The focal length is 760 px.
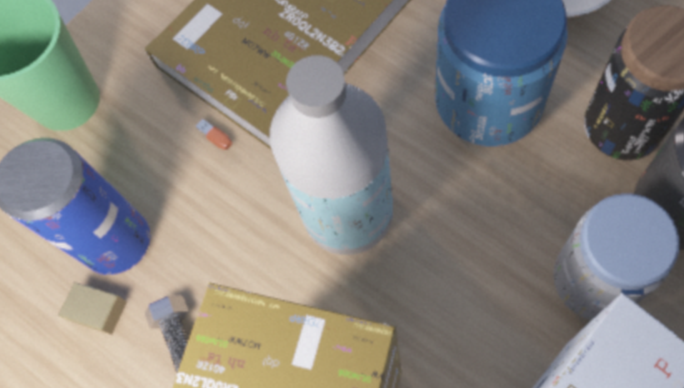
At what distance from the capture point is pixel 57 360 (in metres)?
0.567

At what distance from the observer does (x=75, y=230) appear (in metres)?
0.493

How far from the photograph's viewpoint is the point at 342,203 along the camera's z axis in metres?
0.470

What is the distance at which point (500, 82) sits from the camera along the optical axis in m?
0.497

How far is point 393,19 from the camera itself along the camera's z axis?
0.642 meters

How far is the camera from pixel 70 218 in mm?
479

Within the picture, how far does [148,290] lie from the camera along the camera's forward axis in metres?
0.579

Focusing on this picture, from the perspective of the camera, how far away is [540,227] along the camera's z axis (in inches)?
22.32
